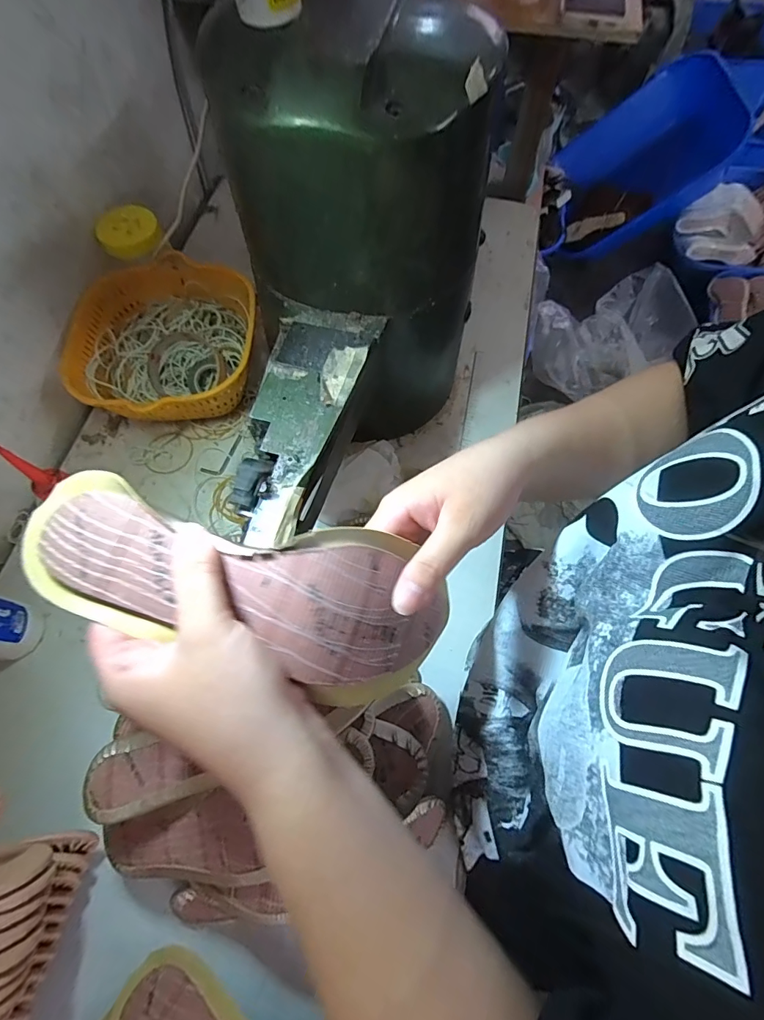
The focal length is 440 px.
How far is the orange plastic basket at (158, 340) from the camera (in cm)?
52.6
